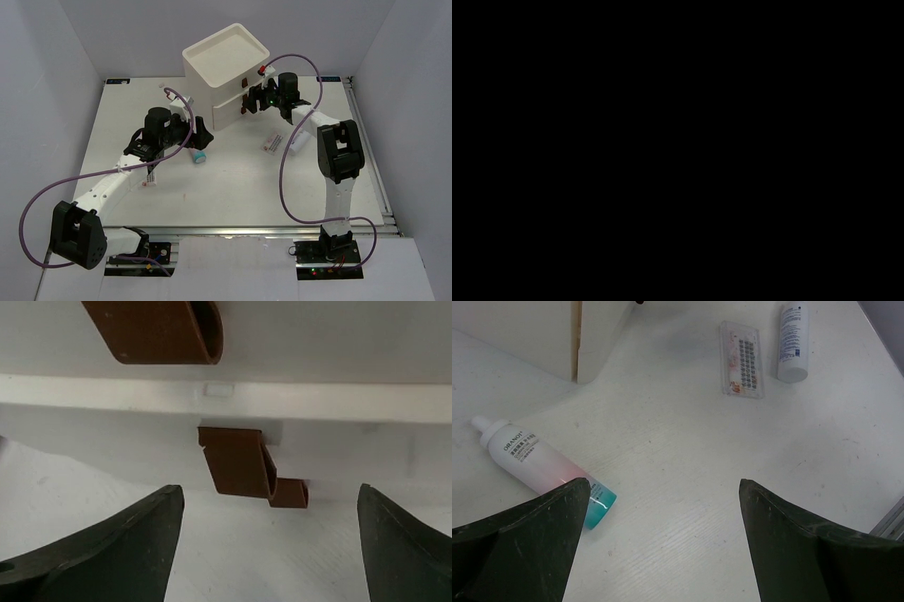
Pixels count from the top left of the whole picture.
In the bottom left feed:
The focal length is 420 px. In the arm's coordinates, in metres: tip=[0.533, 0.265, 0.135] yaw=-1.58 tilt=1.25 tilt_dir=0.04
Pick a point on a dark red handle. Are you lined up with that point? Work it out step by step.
Dark red handle: pixel (239, 461)
Going straight down, the gripper lands at: (268, 496)
Gap right in the picture ≈ -0.006 m
Gap up in the picture ≈ 0.007 m
Picture right, in the arm's axes = (cos(yaw), sin(yaw)) = (cos(-1.58), sin(-1.58)) = (-0.009, -1.000)
Picture up, in the arm's axes = (-sin(yaw), cos(yaw)) = (1.000, -0.009)
Move = gap right × picture right + gap up × picture up = -0.006 × (-0.009, -1.000) + 0.007 × (1.000, -0.009) = (0.007, 0.006) m
New position = tip + move = (0.533, 0.265) + (0.007, 0.006) = (0.540, 0.271) m
Distance to move = √(0.007² + 0.006²) = 0.009 m
Lined up (within 0.02 m)? 0.009 < 0.02, so yes
